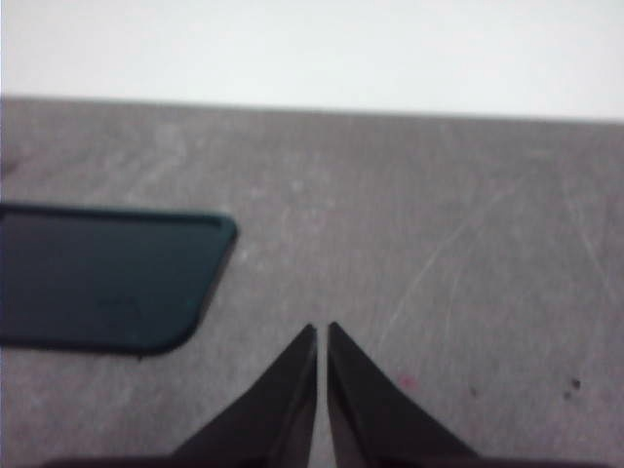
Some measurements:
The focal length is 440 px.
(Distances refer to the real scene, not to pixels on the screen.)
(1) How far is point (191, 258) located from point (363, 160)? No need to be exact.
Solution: about 0.26m
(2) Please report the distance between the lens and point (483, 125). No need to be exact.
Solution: about 0.65m
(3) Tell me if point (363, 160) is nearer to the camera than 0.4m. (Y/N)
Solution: N
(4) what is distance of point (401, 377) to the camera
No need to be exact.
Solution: about 0.26m
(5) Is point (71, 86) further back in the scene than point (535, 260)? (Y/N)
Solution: Y
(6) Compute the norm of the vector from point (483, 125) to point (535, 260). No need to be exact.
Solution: about 0.35m
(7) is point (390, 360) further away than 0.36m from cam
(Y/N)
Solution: N
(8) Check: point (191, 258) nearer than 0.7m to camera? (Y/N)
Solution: Y
